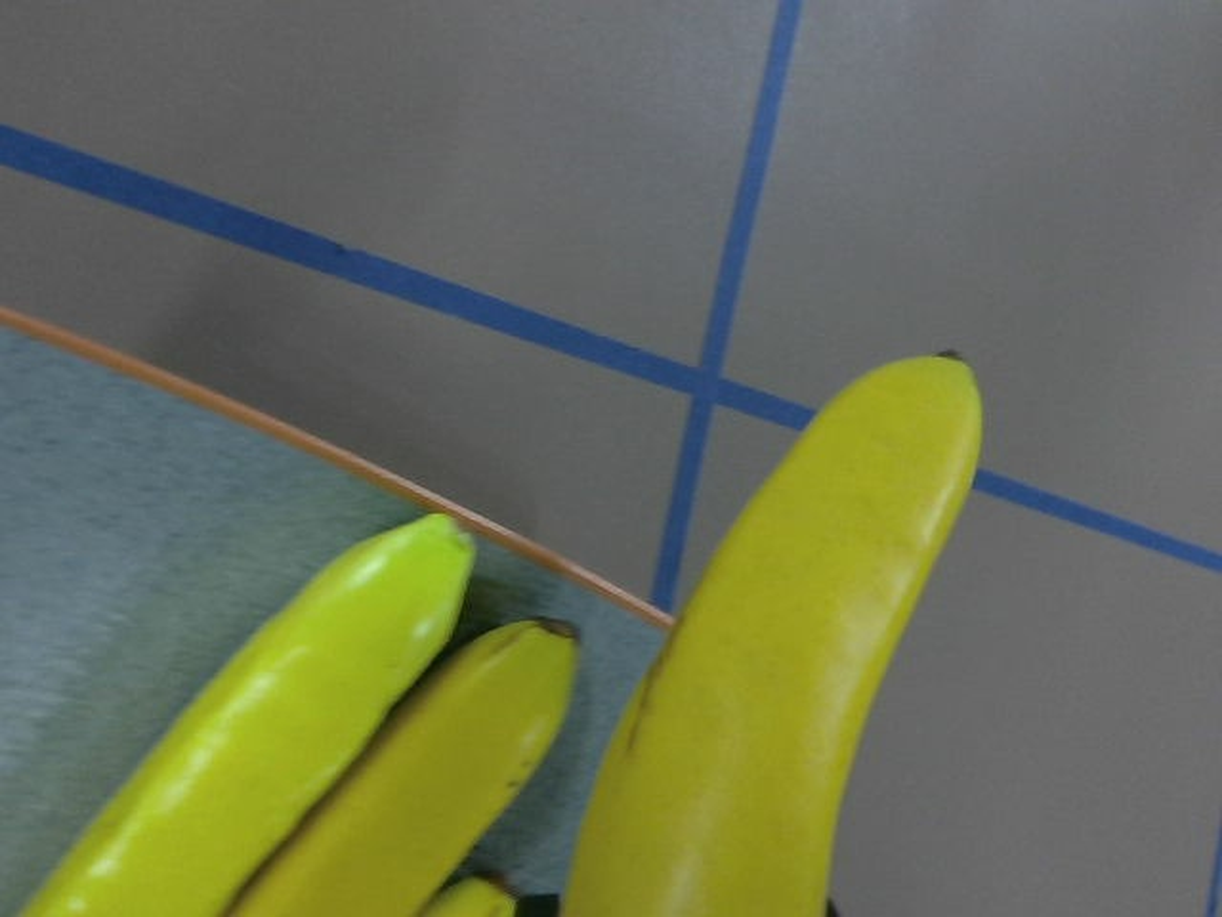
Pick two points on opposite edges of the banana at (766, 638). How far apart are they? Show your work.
True span ≈ 3.1 cm
Endpoints: (685, 610), (881, 678)
Span in pixels = √((881 - 685)² + (678 - 610)²) = 207 px
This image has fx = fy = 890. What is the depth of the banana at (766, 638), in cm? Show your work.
Distance from the camera = focal length × true span / span in pixels = 890 × 3.1 / 207 = 13.3 cm
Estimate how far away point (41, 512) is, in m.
0.188
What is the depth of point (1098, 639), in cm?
44.1
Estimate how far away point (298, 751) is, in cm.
19.4
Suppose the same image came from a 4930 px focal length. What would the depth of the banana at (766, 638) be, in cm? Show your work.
Distance from the camera = focal length × true span / span in pixels = 4930 × 3.1 / 207 = 73.8 cm
